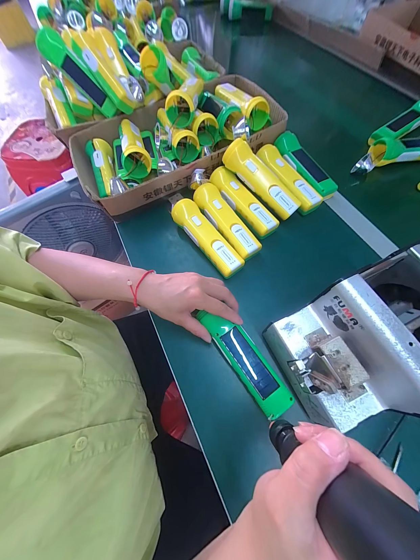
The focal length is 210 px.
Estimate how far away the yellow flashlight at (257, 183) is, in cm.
38.2
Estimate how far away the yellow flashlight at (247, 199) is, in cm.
39.3
